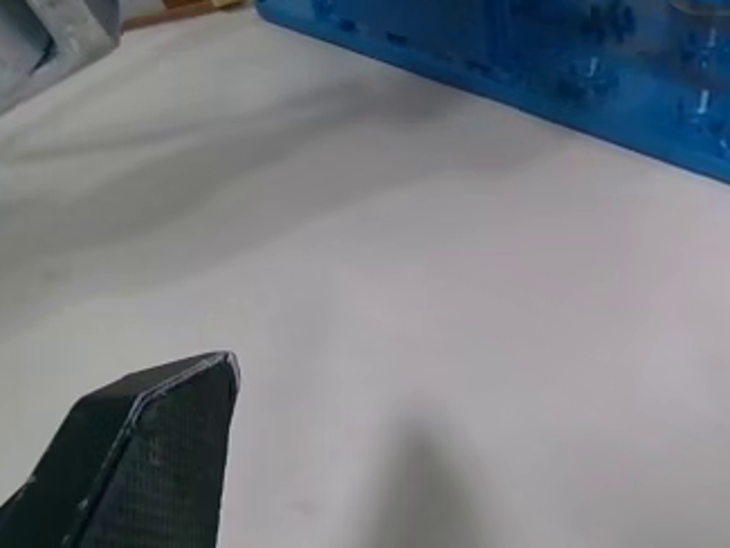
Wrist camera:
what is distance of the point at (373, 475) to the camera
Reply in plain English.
From the viewpoint of this photo, the point at (373, 475) is 0.151 m away.
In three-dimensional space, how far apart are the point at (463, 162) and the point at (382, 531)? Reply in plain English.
A string stretched from the point at (463, 162) to the point at (382, 531) would measure 0.110 m.
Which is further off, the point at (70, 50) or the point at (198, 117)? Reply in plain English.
Of the two, the point at (70, 50) and the point at (198, 117), the farther is the point at (198, 117).
